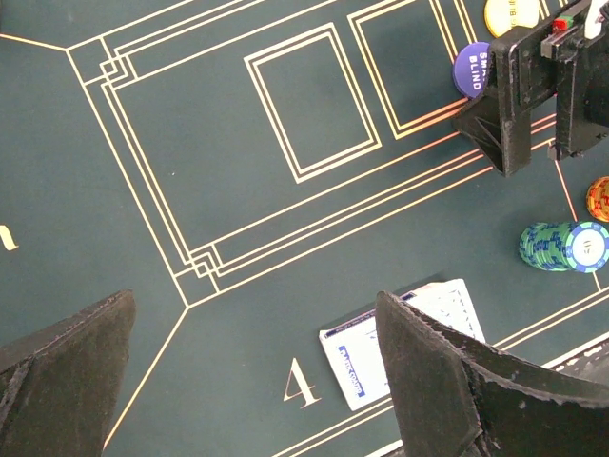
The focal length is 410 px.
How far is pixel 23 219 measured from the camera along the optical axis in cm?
29.9

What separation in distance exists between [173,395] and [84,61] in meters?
0.27

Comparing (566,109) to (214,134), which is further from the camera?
(214,134)

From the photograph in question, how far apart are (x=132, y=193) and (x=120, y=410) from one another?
178 millimetres

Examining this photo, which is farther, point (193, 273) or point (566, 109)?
point (193, 273)

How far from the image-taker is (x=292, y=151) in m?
0.33

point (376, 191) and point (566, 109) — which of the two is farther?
point (376, 191)

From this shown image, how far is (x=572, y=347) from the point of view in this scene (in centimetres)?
39.7

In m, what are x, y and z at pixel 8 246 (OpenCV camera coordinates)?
(-0.229, 0.014, 0.298)

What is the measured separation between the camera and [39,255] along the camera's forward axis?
30.2 centimetres

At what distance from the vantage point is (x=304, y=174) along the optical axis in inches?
13.29

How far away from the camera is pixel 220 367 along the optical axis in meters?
0.34

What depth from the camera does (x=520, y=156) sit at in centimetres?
29.1

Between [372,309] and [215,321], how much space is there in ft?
0.44

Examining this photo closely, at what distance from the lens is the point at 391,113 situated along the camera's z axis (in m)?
0.35

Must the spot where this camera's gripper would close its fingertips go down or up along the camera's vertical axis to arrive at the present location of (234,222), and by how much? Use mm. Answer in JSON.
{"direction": "up", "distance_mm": 31}

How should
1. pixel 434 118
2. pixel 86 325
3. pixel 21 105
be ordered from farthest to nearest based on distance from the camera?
pixel 434 118 → pixel 21 105 → pixel 86 325

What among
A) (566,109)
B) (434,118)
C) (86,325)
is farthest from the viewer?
(434,118)

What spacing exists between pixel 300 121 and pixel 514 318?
0.861ft

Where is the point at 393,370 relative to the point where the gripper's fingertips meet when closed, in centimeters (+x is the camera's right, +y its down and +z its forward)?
(4.5, 1.8, -2.2)

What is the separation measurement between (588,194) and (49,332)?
435mm

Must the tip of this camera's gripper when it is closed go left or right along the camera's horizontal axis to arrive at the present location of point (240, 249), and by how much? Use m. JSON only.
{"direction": "left", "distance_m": 0.035}

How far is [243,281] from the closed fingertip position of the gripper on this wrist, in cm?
19.1

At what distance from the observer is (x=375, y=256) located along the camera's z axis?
0.35 meters

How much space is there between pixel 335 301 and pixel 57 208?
235mm

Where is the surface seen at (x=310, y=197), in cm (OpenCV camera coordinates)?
(0.4, -2.5, 34.0)

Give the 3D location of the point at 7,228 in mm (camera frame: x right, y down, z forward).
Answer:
(-229, 0, 297)
